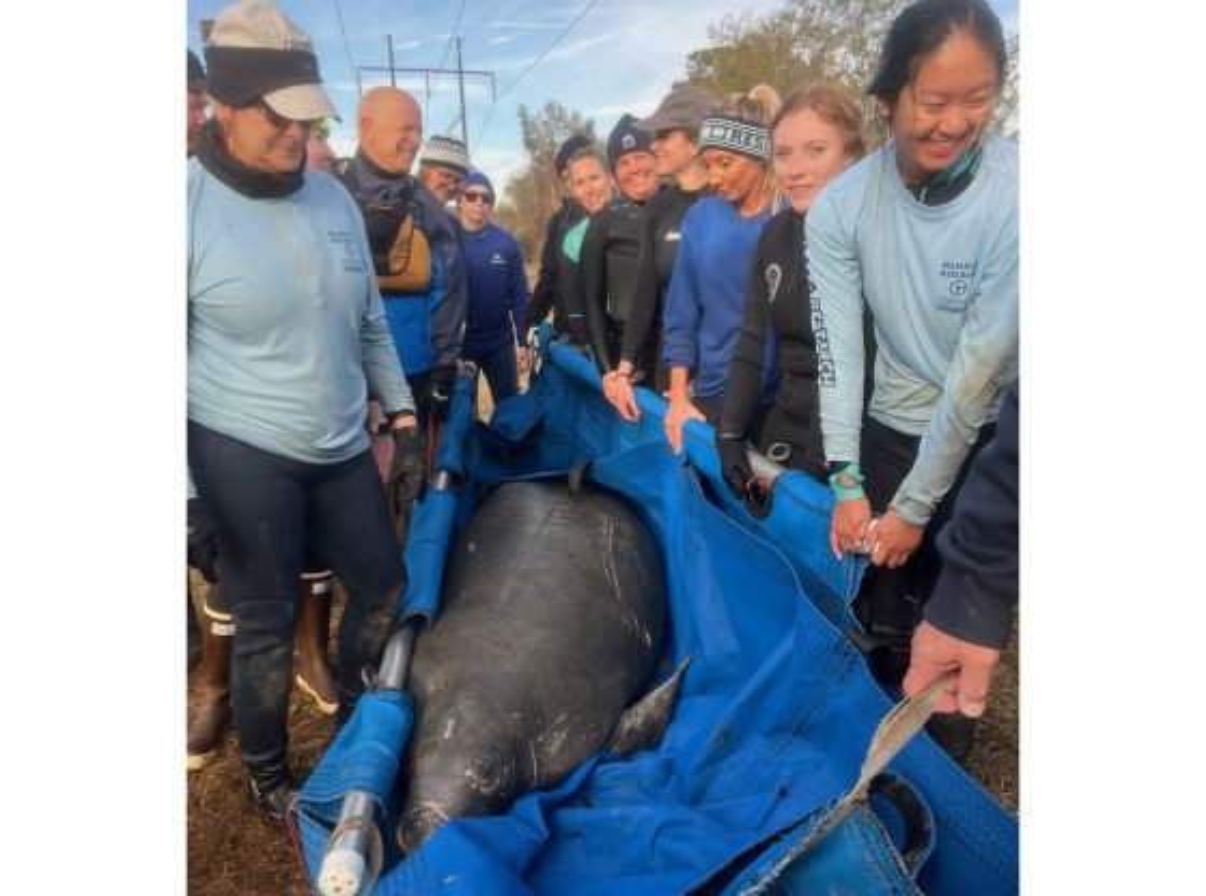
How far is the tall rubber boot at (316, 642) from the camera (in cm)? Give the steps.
Opposite edges: (315, 571), (321, 713)
Actual size: about 35.4 cm
Size in the image = sqrt((321 - 315)^2 + (713 - 571)^2) = 142 px
Focal length: about 810 px
Distance = focal length * actual size / size in the image = 810 * 35.4 / 142 = 201.9 cm
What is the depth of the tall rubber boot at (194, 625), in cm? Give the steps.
Opposite edges: (190, 578), (191, 672)
Actual size: about 24.5 cm
Size in the image = sqrt((191 - 190)^2 + (672 - 578)^2) = 94 px
Distance = focal length * actual size / size in the image = 810 * 24.5 / 94 = 211.1 cm
